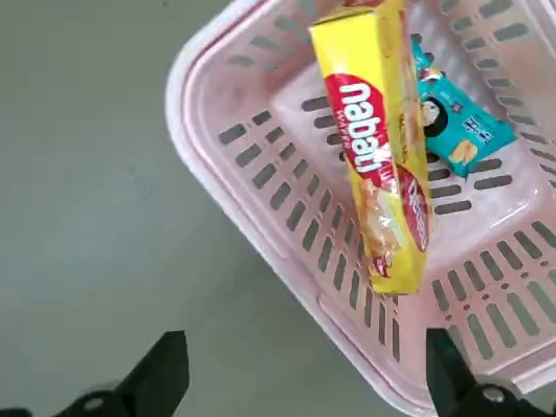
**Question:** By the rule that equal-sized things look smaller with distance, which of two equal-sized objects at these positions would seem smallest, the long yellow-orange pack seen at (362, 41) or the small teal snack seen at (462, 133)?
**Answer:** the small teal snack

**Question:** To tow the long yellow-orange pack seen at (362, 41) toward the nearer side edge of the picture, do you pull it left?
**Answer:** no

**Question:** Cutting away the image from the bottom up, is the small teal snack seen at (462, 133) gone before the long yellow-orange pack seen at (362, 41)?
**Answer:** yes

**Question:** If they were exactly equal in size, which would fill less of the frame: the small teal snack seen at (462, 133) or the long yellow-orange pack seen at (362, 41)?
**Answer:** the small teal snack

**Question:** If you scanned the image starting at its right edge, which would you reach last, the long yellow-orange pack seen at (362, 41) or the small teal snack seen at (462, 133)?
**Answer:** the long yellow-orange pack

